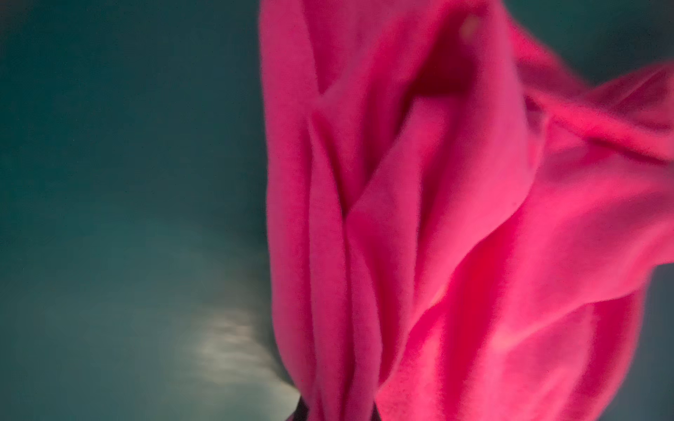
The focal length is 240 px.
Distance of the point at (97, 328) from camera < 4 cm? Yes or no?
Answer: No
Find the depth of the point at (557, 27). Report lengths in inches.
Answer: 4.2 in
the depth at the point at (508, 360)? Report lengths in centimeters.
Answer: 12.0 cm
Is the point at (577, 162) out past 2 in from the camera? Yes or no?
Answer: Yes
